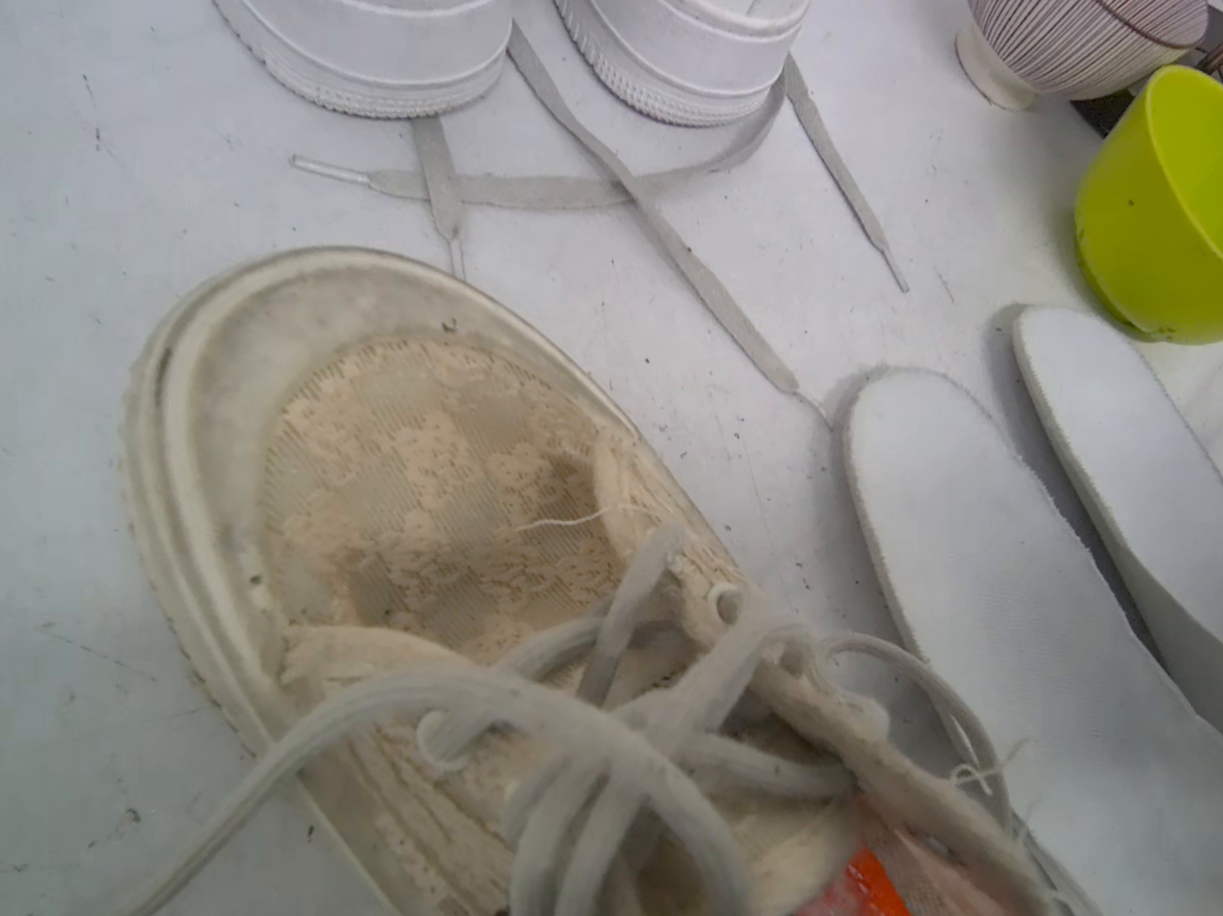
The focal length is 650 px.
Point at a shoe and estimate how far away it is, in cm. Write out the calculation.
Position in the image: (384, 42)
Opposite edges: (241, 40), (507, 40)
Size in pixels = 507 - 241 = 266 px
Actual size ~ 6.8 cm
Depth = focal length * actual size / size in pixels = 650 * 6.8 / 266 = 16.6 cm
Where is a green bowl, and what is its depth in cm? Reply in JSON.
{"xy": [1199, 251], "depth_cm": 24.4}
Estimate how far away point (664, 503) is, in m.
0.142
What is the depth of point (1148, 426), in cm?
25.0
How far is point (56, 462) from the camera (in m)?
0.132
